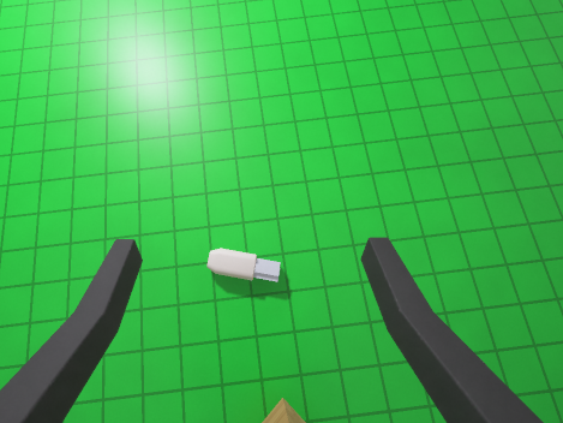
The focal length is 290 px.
Please give distance of the point at [355, 254] from the plug at [243, 264]. Round it.
The estimated distance from the plug at [243, 264] to the point at [355, 254] is 0.07 metres.
From where this photo was taken, how far away is the plug at [243, 264]? Round it.
Relative to the camera, the plug at [243, 264] sits at a depth of 0.17 metres.
How much distance separates the camera from the point at [355, 254]? Round it.
The camera's distance to the point at [355, 254] comes out to 0.20 metres.
What is the direct line distance between the point at [305, 160] and the point at [502, 320]? Round it.
The point at [305, 160] and the point at [502, 320] are 0.15 metres apart.
The point at [166, 298] — depth? Round it.
The camera's distance to the point at [166, 298] comes out to 0.18 metres.
Of the two, the point at [35, 99] and the point at [10, 329], which is closest to the camera?
The point at [35, 99] and the point at [10, 329] differ in depth, and the closer of them is the point at [10, 329].
the point at [305, 160] further than 0.09 metres from cam
True or false?
True.
In terms of distance to the camera, which is greater: the point at [502, 320] or the point at [388, 40]?
Comparing the point at [502, 320] with the point at [388, 40], the object at greater depth is the point at [388, 40].
